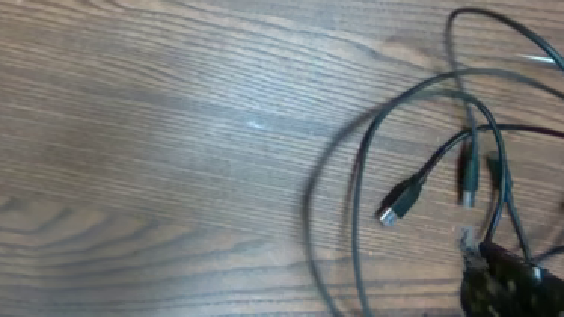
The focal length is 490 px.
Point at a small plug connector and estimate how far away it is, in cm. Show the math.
Position in the image: (400, 200)
Edges: (379, 221), (420, 180)
Size in the image = sqrt((420 - 379)^2 + (221 - 180)^2) = 58 px
True size ≈ 4.4 cm
Depth = focal length * true size / size in the image = 490 * 4.4 / 58 = 37.2 cm
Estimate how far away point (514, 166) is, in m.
0.386
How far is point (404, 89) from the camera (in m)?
0.381
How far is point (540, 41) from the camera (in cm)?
39.5
